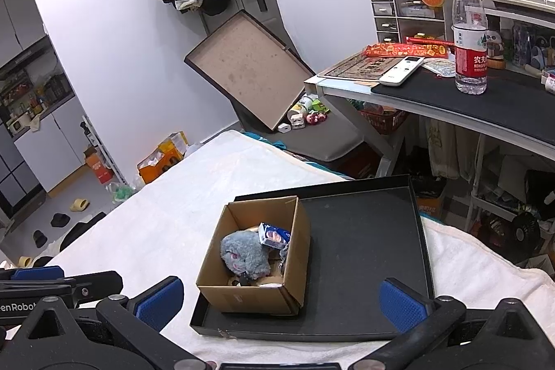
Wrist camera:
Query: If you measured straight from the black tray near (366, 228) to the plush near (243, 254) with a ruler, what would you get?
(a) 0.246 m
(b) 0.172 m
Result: (a) 0.246 m
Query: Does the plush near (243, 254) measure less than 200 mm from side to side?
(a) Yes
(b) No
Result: (a) Yes
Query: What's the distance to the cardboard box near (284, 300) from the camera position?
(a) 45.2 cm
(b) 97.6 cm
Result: (a) 45.2 cm
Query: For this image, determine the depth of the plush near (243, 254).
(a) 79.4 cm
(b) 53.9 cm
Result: (b) 53.9 cm
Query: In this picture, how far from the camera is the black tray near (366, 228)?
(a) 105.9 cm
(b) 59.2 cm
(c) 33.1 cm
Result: (b) 59.2 cm
